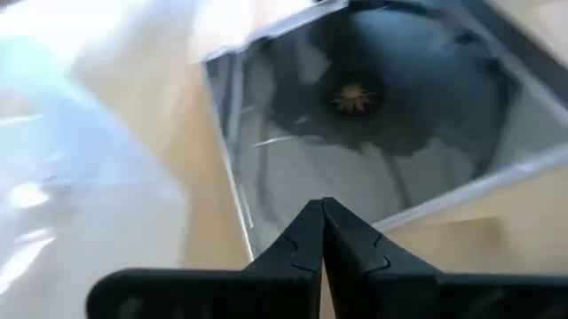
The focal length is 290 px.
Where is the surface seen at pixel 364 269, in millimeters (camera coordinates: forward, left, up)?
(59, -16, -22)

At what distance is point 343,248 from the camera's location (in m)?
0.07

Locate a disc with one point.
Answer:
(353, 99)

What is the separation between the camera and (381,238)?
0.07 metres

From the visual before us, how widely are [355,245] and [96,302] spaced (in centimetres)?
5.2

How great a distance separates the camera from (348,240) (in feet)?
0.23

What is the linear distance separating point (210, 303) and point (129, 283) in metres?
0.01

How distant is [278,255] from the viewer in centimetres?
6.4

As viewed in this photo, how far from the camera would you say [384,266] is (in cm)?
5.8

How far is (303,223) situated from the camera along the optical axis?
0.08m

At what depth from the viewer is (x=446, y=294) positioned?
3.4 centimetres

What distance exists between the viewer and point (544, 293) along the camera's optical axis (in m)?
0.03

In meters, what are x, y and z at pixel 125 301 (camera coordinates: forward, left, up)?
(0.036, 0.020, -0.018)
